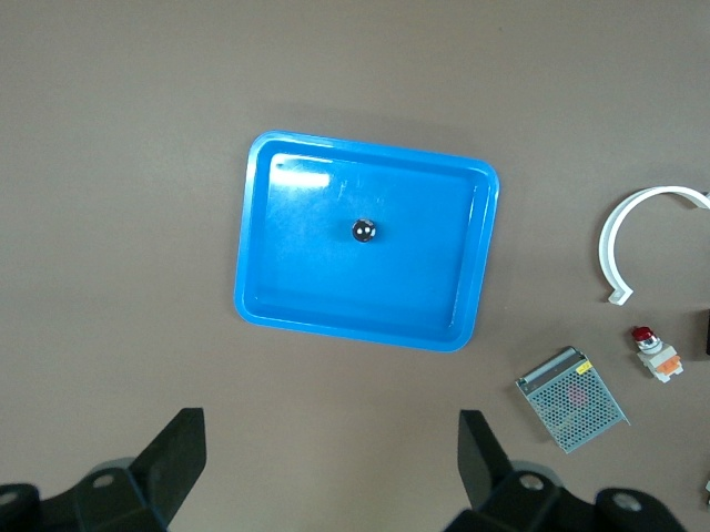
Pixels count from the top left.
Work out how far point <267, 441> is from the camera's viewpoint.
I'd estimate 25.9in.
What's the depth of point <649, 229> in this frame?
Roughly 23.6in.
What's the camera depth reading for point <614, 361>?
I'd say 24.8in.
From where this photo was taken, how far away is point <38, 136>?
23.4in.
